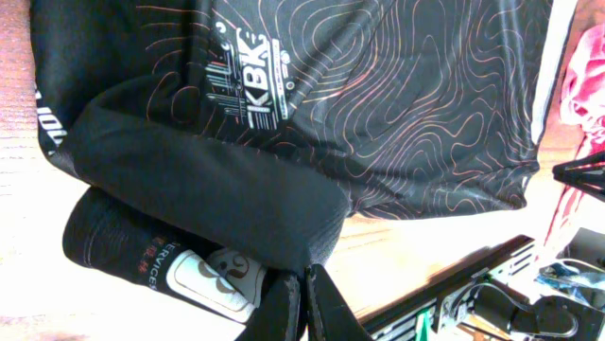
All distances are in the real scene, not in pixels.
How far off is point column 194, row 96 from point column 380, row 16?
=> About 189 mm apart.
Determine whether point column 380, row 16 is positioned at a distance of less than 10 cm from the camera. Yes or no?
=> No.
